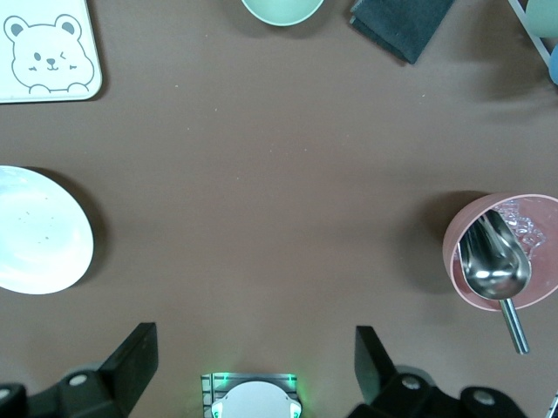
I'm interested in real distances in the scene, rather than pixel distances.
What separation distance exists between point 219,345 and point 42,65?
21.91 inches

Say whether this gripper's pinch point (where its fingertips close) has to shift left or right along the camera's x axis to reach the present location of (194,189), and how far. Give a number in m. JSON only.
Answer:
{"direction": "left", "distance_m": 0.131}

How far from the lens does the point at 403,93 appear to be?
51.0cm

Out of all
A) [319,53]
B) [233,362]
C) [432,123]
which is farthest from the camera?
[233,362]

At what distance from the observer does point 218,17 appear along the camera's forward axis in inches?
18.46

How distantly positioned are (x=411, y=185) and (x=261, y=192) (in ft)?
0.824

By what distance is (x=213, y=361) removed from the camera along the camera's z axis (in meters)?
0.680

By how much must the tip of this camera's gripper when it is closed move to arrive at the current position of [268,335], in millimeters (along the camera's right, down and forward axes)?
(-13, 186, 497)

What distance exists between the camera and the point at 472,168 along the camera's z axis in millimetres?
553

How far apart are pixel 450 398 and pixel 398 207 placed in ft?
1.627

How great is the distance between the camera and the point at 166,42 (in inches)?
18.81

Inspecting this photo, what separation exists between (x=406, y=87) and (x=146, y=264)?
1.712 feet

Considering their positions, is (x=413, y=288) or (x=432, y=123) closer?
(x=432, y=123)

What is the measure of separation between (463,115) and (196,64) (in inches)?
16.31

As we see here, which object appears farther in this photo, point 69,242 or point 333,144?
point 69,242

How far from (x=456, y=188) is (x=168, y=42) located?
1.661 feet

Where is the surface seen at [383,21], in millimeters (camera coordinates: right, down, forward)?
(140, -259, 459)

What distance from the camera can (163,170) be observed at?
1.779 ft

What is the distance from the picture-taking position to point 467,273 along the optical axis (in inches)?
21.74

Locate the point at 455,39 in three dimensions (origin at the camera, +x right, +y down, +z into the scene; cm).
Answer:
(25.3, -24.9, 48.6)

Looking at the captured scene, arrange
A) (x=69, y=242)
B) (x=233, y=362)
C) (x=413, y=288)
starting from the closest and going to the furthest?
1. (x=69, y=242)
2. (x=413, y=288)
3. (x=233, y=362)

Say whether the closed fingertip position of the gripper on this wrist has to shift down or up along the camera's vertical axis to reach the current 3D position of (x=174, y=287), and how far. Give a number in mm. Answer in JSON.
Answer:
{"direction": "down", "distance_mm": 83}

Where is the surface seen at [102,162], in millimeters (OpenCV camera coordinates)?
(-285, -77, 535)

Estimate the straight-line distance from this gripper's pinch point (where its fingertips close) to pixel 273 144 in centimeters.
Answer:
40.3

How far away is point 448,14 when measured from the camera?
0.474 m

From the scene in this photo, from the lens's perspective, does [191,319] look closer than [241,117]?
No

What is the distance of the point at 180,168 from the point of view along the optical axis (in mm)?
542
